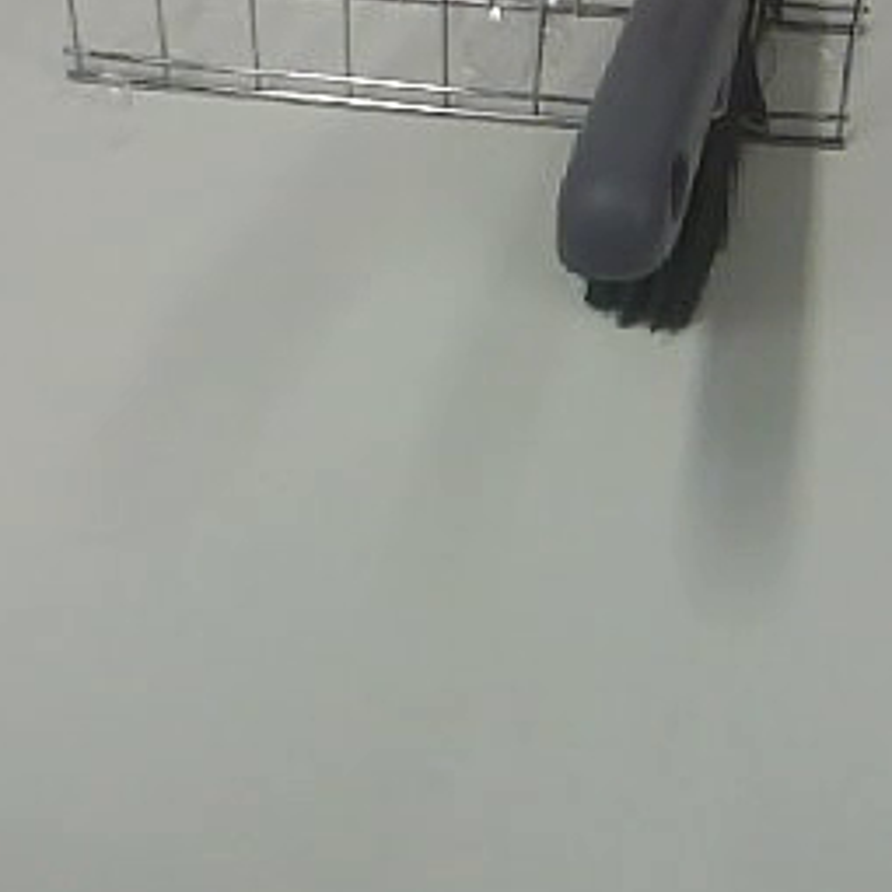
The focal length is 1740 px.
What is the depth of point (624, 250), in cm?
39.7
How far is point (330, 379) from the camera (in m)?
0.545
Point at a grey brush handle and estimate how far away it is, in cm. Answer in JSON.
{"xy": [624, 194], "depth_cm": 39.7}
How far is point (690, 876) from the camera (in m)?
0.413
